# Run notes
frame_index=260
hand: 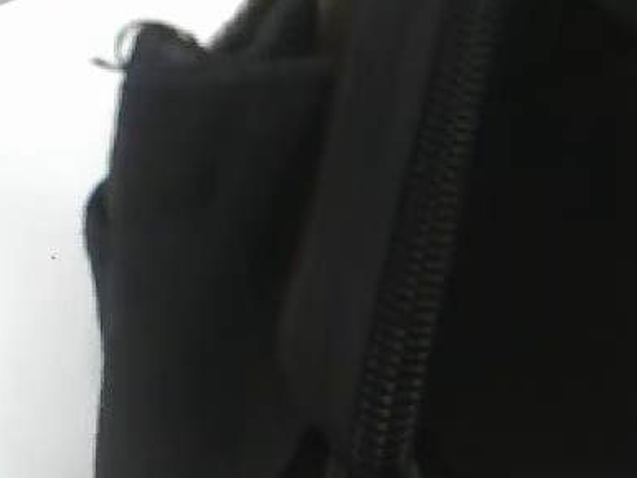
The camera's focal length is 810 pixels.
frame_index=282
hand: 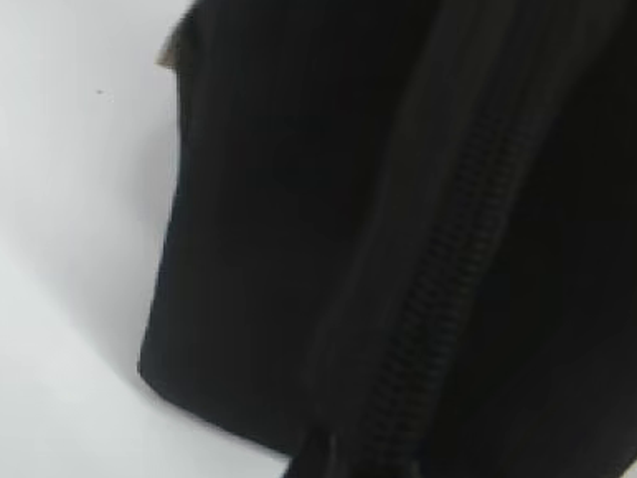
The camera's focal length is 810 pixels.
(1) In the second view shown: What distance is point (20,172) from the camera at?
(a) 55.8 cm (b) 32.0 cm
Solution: (b) 32.0 cm
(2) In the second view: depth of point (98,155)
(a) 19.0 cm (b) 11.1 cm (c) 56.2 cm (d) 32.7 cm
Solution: (d) 32.7 cm
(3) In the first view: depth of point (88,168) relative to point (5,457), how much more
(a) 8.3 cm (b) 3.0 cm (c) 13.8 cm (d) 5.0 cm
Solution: (a) 8.3 cm
